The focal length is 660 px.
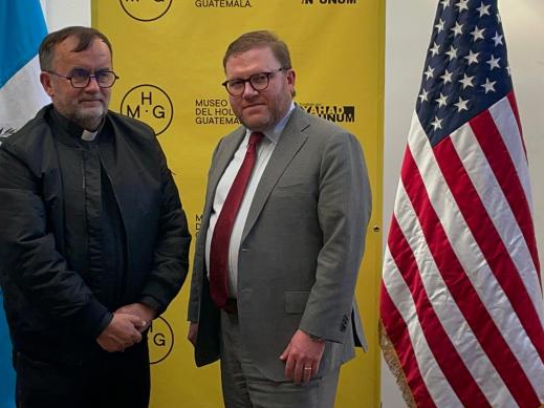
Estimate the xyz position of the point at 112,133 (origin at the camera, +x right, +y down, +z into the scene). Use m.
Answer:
(-0.47, -0.21, 1.92)

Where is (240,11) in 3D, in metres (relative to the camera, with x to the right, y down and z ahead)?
(-0.13, -0.81, 2.76)

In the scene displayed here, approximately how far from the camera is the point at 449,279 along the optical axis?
234 centimetres

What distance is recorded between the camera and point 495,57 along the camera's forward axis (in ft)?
7.68

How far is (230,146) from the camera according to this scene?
2.03 m

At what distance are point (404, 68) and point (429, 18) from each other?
237 mm

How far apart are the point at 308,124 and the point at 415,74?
123cm

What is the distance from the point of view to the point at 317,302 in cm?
172

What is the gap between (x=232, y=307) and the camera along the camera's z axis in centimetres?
190

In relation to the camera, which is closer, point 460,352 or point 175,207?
point 175,207

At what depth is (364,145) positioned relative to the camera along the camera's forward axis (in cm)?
282

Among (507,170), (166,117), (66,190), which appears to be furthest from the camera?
(166,117)

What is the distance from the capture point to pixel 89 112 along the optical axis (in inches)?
71.2

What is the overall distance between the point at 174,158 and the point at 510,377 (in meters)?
1.55

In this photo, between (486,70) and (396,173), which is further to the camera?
(396,173)

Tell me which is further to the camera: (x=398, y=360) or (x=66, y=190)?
(x=398, y=360)

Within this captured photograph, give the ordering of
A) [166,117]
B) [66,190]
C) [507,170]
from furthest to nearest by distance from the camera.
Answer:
[166,117], [507,170], [66,190]

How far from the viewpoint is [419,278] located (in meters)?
2.39

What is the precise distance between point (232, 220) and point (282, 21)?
1.22 meters

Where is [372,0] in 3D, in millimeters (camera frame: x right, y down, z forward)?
(415, -840, 2757)

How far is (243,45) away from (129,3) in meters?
1.14

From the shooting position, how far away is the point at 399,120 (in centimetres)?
293

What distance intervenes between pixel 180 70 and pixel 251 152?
103 cm
